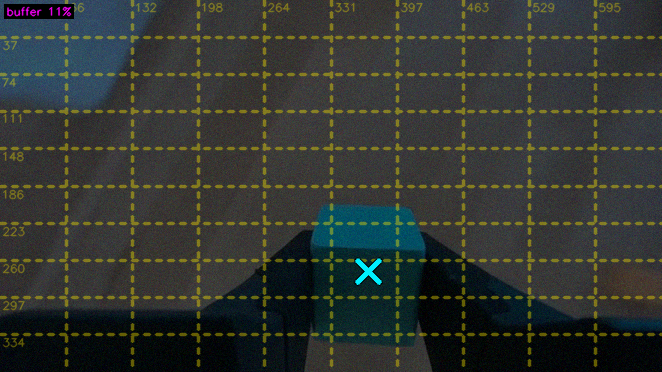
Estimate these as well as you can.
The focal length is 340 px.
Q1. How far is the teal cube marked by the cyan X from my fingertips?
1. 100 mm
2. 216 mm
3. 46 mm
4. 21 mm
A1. 4

